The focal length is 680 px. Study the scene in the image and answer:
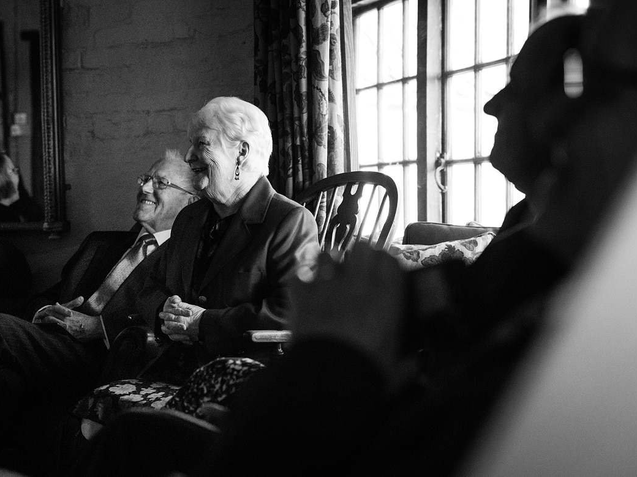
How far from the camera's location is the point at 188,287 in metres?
2.05

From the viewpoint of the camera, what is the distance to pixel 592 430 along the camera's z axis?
17.2 inches

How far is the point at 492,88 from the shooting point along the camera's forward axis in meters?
2.80

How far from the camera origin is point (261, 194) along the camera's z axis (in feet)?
6.78

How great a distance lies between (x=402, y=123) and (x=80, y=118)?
1.81 m

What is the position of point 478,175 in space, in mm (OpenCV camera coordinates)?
(672, -264, 2866)

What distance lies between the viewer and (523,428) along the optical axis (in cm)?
44

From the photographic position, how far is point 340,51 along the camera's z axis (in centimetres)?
306

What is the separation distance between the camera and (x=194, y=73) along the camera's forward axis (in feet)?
12.3

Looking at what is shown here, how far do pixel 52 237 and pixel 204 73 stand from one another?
1.23 m

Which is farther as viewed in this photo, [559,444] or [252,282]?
[252,282]

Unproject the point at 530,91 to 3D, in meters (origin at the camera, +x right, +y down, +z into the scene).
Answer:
(0.17, -0.12, 0.55)

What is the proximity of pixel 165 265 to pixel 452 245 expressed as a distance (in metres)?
0.93

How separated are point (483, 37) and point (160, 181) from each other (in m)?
1.48

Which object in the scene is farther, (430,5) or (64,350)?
(430,5)

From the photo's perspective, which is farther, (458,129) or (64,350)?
(458,129)

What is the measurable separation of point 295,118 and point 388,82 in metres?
0.54

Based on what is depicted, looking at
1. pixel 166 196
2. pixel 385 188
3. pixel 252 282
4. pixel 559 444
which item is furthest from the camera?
pixel 166 196

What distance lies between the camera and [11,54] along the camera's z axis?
3.69 meters

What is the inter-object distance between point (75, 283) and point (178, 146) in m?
1.17

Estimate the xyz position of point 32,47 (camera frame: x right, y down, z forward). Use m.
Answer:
(-1.57, -1.05, 3.71)

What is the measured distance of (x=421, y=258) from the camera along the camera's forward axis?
2089 mm

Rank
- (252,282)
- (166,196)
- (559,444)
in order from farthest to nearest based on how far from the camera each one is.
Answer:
(166,196), (252,282), (559,444)
